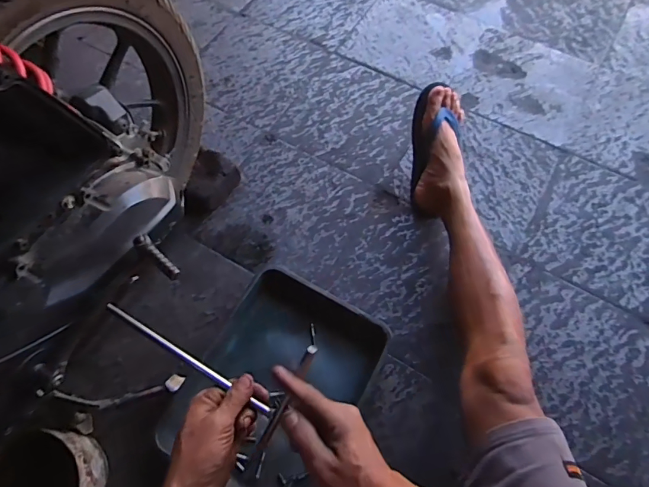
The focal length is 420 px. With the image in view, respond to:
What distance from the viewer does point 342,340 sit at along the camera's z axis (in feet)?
2.454

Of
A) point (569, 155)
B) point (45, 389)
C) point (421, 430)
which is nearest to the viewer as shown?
point (45, 389)

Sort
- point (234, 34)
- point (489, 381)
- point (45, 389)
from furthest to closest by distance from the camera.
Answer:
1. point (234, 34)
2. point (489, 381)
3. point (45, 389)

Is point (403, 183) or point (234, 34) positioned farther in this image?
point (234, 34)

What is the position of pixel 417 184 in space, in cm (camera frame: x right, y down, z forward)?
(18.6, -11.8, 84.8)

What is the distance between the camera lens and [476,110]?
978 mm

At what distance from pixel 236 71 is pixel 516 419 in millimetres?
935

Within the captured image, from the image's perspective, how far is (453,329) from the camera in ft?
2.557

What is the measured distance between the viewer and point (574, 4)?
1.104 metres

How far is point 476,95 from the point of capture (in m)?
0.998

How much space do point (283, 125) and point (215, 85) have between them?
20.6cm

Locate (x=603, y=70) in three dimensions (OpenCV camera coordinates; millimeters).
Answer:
(666, -411, 1012)

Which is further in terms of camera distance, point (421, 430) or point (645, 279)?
point (645, 279)

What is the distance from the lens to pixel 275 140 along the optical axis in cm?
95.5

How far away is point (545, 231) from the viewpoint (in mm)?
846

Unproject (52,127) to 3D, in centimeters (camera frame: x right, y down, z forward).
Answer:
(-28.1, -12.0, 43.9)

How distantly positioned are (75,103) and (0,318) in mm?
262

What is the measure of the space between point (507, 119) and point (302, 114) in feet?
1.533

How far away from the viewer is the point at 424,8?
112.5 cm

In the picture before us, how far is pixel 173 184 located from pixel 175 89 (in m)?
0.243

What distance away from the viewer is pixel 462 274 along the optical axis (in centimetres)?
71.3

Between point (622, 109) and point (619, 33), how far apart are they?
0.247m

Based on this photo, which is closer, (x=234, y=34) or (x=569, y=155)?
(x=569, y=155)
